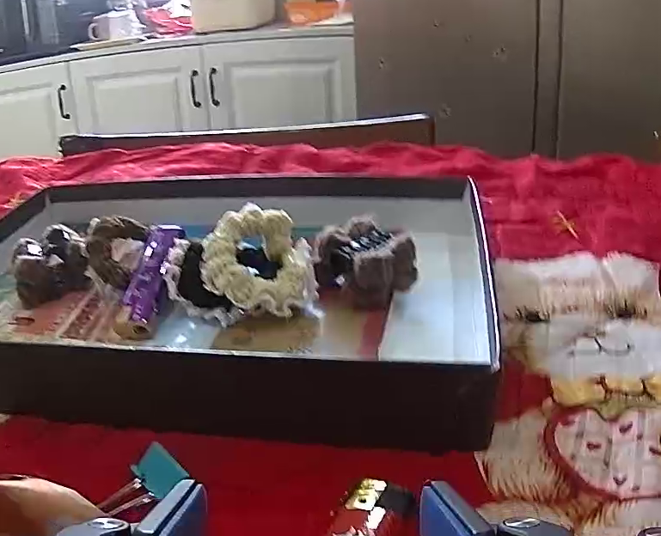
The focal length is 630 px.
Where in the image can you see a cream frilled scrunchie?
[256, 266]

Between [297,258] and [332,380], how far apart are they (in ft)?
0.401

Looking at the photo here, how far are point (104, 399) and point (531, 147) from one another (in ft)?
4.186

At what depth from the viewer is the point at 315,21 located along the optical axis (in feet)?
5.858

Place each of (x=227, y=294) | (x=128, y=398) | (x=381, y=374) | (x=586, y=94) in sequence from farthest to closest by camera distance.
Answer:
(x=586, y=94), (x=227, y=294), (x=128, y=398), (x=381, y=374)

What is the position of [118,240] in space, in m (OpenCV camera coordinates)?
(-0.130, -0.019, 0.380)

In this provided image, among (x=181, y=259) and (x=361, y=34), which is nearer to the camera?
(x=181, y=259)

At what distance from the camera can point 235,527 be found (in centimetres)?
21.2

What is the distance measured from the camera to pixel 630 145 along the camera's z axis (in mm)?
1315

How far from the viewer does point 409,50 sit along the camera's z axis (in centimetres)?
132.7

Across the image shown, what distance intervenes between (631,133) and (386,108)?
1.817 ft

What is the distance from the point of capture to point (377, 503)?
20.8 centimetres

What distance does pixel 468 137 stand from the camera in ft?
4.539

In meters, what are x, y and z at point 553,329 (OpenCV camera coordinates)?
(0.116, 0.030, 0.317)

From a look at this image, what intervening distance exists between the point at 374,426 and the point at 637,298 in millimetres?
193

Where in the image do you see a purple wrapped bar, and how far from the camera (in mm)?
[149,279], 338 mm

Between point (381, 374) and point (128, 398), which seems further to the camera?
point (128, 398)

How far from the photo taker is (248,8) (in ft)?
5.845

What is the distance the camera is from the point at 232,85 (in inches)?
70.21
